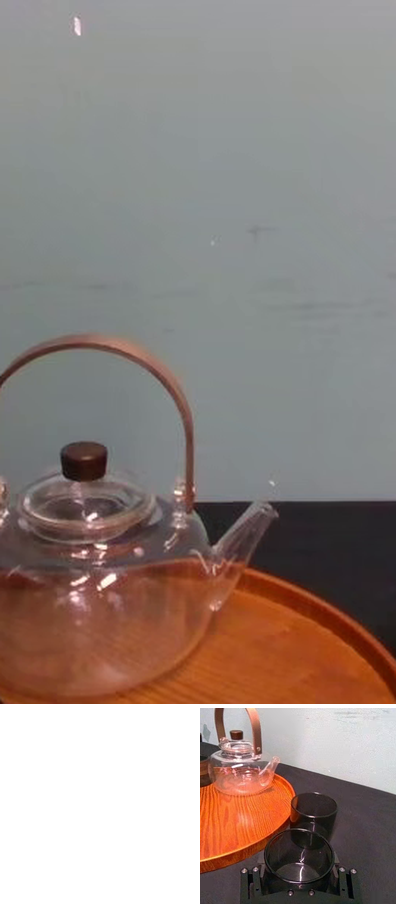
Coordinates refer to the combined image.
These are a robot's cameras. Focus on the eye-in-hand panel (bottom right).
Does the camera see the point at column 267, row 755 at a greater distance than the round orange-brown wooden tray at column 214, row 831? Yes or no?
yes
From the camera's viewpoint, is the point at column 344, row 787 closer in than the point at column 211, row 813? Yes or no?
no
which one is more distant the point at column 342, row 848 or the point at column 336, row 714
the point at column 336, row 714
